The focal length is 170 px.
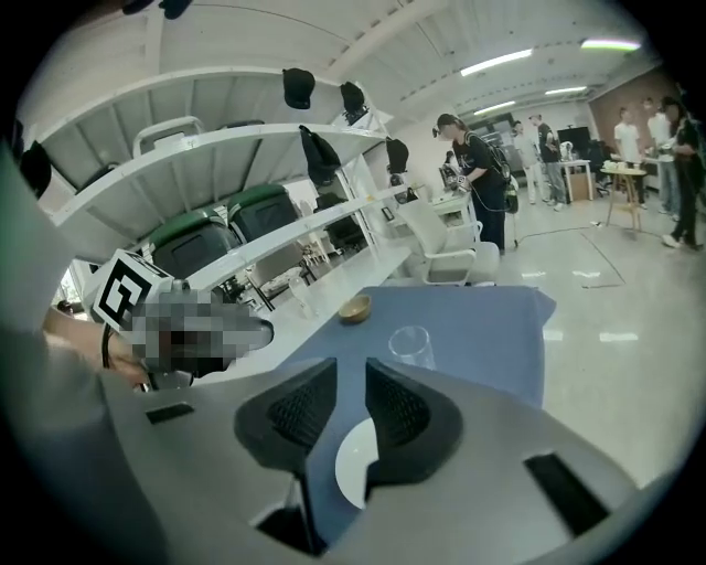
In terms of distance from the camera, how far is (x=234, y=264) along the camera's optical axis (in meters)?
0.418

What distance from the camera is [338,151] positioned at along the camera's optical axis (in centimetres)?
98.4

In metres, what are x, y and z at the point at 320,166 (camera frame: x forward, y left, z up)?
(0.575, 0.141, 0.447)

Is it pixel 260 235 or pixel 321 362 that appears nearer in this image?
pixel 321 362

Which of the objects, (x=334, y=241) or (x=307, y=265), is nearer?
(x=307, y=265)

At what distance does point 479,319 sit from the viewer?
12.82 inches

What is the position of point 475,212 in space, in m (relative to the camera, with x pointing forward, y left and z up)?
(1.309, -1.132, 0.632)

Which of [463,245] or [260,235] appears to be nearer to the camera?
[260,235]

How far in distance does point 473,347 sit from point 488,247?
3.380ft

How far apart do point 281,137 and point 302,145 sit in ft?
0.421

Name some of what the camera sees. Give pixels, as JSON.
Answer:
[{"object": "plate", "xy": [354, 465]}]

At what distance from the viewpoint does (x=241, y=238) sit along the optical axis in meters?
0.579

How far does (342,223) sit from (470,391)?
2.357m

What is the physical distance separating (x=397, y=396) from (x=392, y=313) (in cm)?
43.8

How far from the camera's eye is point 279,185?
0.659 m

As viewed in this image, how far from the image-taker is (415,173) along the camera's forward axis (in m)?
3.870

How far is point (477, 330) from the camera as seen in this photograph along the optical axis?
0.307 meters

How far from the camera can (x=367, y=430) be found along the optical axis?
225mm
